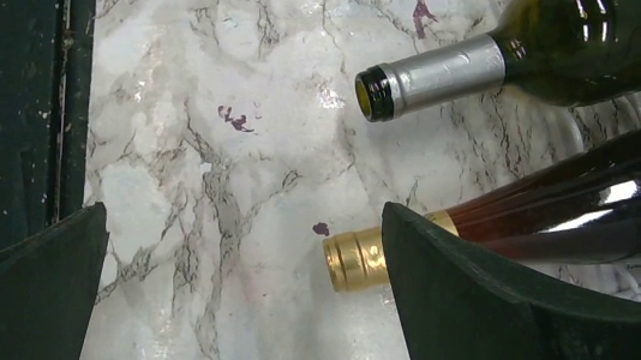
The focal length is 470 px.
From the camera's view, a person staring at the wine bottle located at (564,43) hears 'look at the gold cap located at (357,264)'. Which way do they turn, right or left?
Left.
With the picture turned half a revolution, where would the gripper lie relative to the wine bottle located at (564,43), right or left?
Right.
